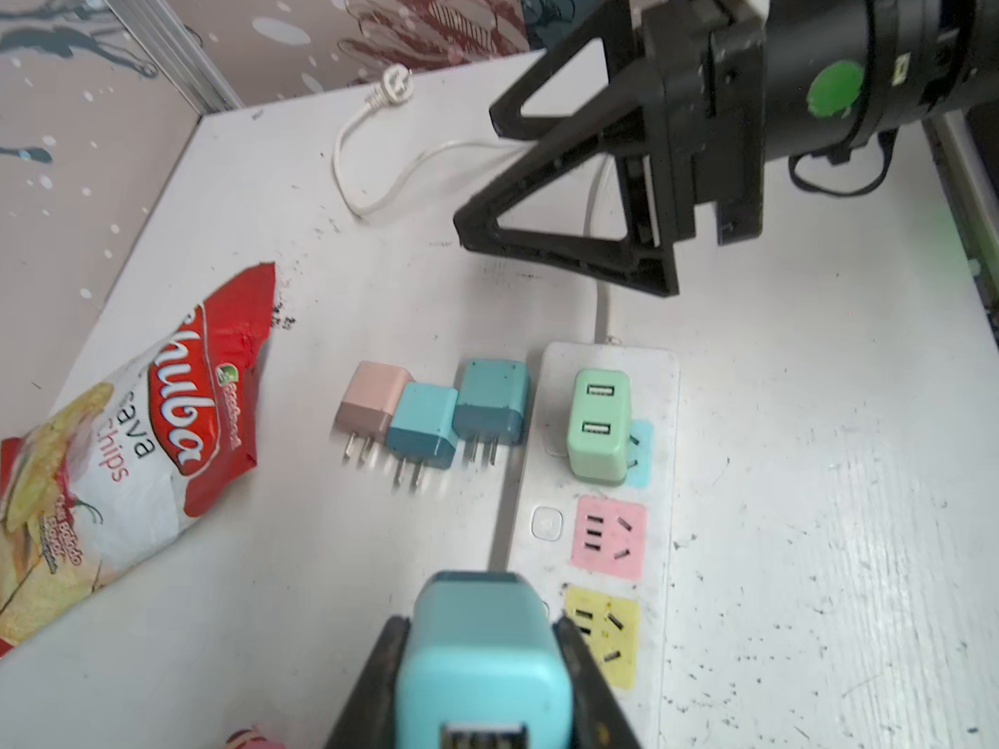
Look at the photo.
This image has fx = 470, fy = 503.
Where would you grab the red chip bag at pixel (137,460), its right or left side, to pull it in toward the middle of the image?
right

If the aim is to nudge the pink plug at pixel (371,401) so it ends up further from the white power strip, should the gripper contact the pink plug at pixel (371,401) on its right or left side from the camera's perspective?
right

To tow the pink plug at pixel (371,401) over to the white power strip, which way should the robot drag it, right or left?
right

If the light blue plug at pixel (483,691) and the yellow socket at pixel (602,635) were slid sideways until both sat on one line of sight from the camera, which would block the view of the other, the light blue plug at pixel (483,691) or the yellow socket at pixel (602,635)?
the light blue plug

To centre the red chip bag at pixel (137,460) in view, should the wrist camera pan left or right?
left

